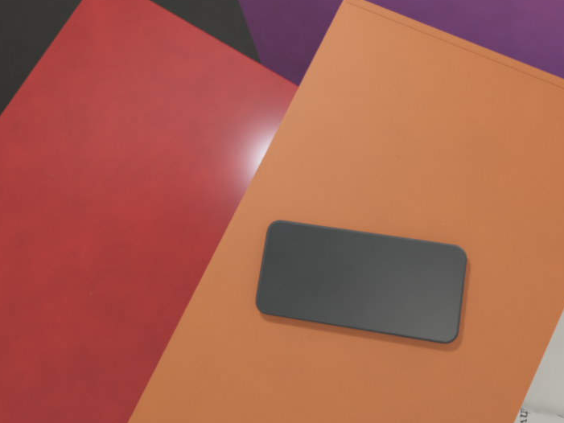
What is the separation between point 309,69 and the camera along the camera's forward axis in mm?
440

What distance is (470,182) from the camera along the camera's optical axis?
16.07 inches

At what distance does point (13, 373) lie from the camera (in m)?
0.854

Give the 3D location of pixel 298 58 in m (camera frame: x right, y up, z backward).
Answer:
(0.048, 0.459, -1.598)

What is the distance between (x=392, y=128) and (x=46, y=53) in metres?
0.756

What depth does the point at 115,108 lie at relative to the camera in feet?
2.992

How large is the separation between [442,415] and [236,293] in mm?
178

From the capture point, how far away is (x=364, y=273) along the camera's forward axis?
1.305 ft

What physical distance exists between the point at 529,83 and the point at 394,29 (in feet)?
0.377

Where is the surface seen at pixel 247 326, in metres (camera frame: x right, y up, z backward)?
(-0.027, -0.090, -0.410)

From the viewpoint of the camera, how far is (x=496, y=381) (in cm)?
38.1

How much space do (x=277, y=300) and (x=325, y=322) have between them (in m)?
0.040

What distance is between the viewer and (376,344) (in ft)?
1.299

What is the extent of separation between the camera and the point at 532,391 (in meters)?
0.498

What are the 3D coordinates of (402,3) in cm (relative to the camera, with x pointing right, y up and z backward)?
(23.0, 39.6, -101.4)

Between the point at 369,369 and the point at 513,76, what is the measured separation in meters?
0.255

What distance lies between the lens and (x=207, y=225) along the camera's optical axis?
2.812 feet
